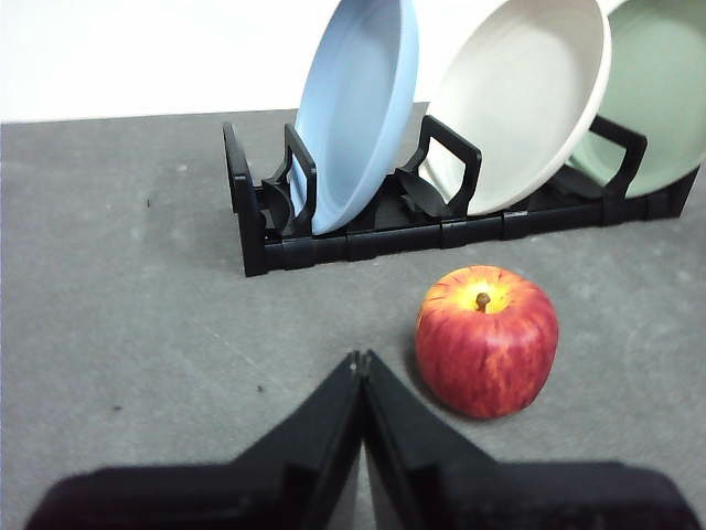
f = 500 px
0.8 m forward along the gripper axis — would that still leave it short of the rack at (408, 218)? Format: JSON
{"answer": false}
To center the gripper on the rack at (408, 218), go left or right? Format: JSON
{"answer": "right"}
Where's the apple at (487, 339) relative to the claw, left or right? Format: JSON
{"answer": "right"}
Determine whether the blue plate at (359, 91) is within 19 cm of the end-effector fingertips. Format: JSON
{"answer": false}
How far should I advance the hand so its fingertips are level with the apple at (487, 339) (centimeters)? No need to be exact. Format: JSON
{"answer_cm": 10}
